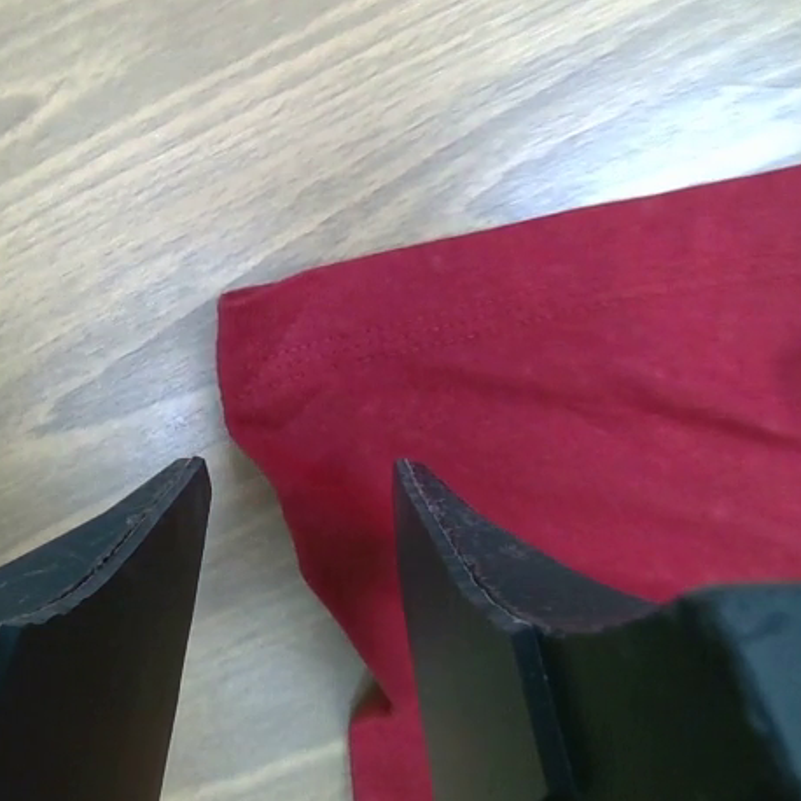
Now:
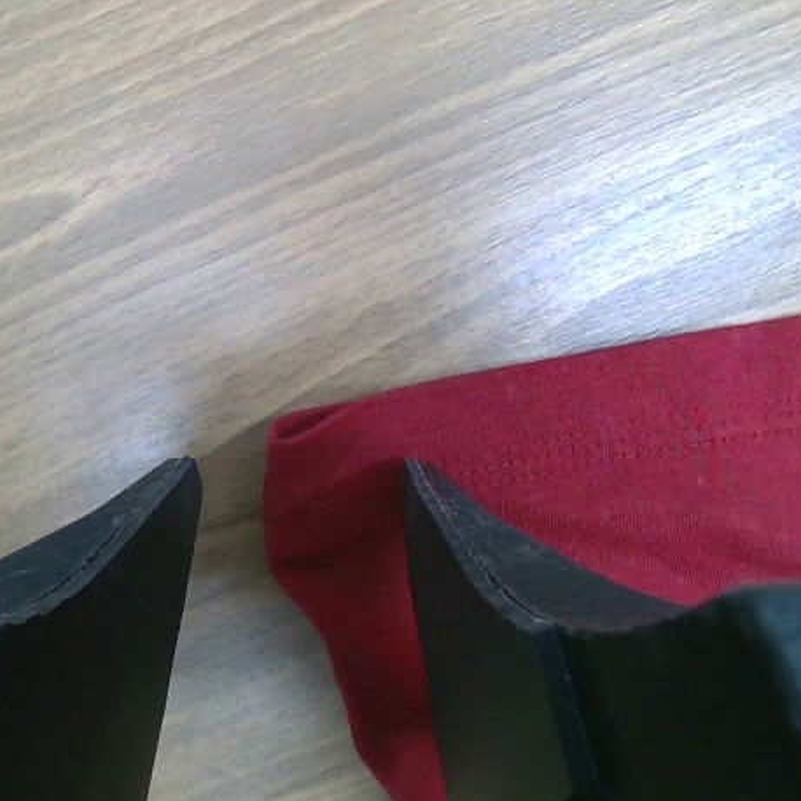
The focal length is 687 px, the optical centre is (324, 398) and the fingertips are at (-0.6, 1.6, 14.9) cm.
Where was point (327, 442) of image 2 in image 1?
[274, 308]
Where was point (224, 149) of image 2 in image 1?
[172, 48]
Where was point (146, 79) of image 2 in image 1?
out of view
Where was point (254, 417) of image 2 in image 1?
[210, 291]
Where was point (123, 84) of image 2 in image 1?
out of view
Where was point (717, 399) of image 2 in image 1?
[626, 263]
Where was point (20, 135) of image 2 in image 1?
out of view
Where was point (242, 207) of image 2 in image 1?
[190, 100]
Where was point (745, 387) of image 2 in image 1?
[652, 250]
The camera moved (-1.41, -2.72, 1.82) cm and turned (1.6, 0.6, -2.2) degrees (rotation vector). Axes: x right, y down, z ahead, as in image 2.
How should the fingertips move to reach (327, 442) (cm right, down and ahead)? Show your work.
In image 1: (274, 308)
Lens distortion: small
With the camera's turn undone = (274, 308) rotated by (-1.6, -0.6, 2.2) degrees = (270, 325)
Shift in y = 325 - 442 = -117 px
Pixels from centre = 325 - 398 = -73 px
Depth = (focal length × move down - pixels from centre × move ahead) / shift = (687 × (-2.72) - (-73) × 1.82) / (-117) = (-1868.64 - (-132.86)) / (-117) = -1735.78 / (-117) = 14.8 cm
Right of the camera = (x - centre x) × depth / focal length = (327 - 324) × 14.8 / 687 = 0.1 cm
Down from the camera = (y - centre y) × depth / focal length = (442 - 398) × 14.8 / 687 = 0.9 cm
Offset = (right, down, depth) - fingertips = (0.1, 0.9, 14.8) - (-0.6, 1.6, 14.9) = (0.7, -0.7, -0.1) cm
Between the fingers? yes
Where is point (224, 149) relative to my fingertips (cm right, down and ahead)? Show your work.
In image 1: (172, 48)
Lens distortion: small
With the camera's turn undone = (172, 48) rotated by (-1.6, -0.6, 2.2) degrees = (180, 65)
Shift in y = 65 - 149 = -84 px
Pixels from centre = 65 - 398 = -333 px
Depth = (focal length × move down - pixels from centre × move ahead) / shift = (687 × (-2.72) - (-333) × 1.82) / (-84) = (-1868.64 - (-606.06)) / (-84) = -1262.58 / (-84) = 15.0 cm
Right of the camera = (x - centre x) × depth / focal length = (224 - 324) × 15.0 / 687 = -2.2 cm
Down from the camera = (y - centre y) × depth / focal length = (149 - 398) × 15.0 / 687 = -5.4 cm
Offset = (right, down, depth) - fingertips = (-2.2, -5.4, 15.0) - (-0.6, 1.6, 14.9) = (-1.6, -7.0, 0.1) cm
Between the fingers? no
